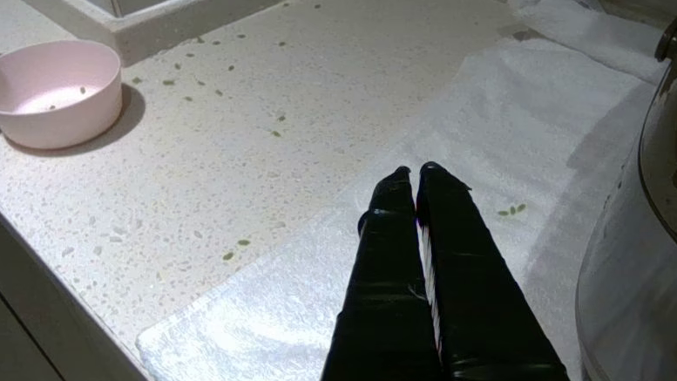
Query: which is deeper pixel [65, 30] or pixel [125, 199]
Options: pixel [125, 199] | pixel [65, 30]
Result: pixel [65, 30]
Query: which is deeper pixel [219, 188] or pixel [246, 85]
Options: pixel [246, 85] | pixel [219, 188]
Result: pixel [246, 85]
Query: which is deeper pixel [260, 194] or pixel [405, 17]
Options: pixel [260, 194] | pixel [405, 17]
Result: pixel [405, 17]
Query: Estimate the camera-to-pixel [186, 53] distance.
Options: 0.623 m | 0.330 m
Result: 0.623 m
